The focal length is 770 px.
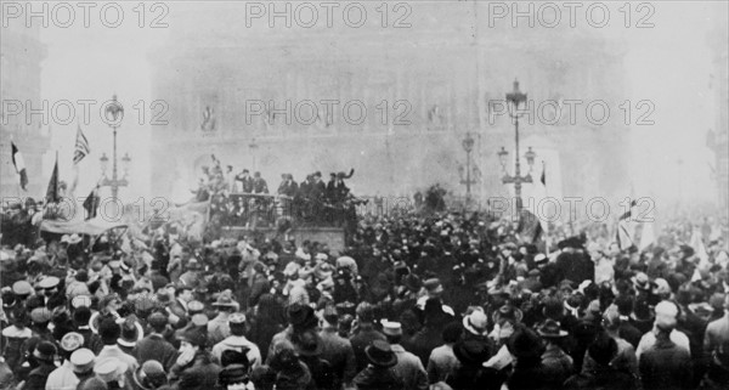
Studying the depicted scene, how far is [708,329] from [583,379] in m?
2.13

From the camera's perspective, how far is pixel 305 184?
781 inches

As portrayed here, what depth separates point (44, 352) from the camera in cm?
559

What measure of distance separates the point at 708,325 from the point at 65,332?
561cm

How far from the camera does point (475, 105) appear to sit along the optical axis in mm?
43500

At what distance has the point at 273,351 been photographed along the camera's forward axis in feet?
20.0

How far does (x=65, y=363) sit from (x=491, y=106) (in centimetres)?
3852

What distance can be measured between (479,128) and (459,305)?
34.9m

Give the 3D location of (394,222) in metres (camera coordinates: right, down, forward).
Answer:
(0.82, 0.77, 21.12)

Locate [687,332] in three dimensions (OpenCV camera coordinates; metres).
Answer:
(3.00, 1.28, 7.12)

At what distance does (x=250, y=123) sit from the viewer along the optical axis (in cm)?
4469

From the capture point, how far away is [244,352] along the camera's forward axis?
5.47 metres

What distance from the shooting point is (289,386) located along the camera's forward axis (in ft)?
17.3

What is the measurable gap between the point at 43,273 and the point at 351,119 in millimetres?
34865

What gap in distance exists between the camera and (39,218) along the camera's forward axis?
14.1 metres

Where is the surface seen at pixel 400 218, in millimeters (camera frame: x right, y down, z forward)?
(1094, 704, 23344)

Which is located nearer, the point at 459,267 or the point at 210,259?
the point at 459,267

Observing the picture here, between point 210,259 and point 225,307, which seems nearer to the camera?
point 225,307

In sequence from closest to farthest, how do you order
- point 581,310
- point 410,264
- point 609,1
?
point 581,310 → point 410,264 → point 609,1

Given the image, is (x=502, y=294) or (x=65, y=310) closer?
(x=65, y=310)

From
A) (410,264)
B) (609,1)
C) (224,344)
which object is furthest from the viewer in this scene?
(609,1)

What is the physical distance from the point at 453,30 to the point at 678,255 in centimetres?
3189

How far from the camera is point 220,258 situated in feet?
41.2
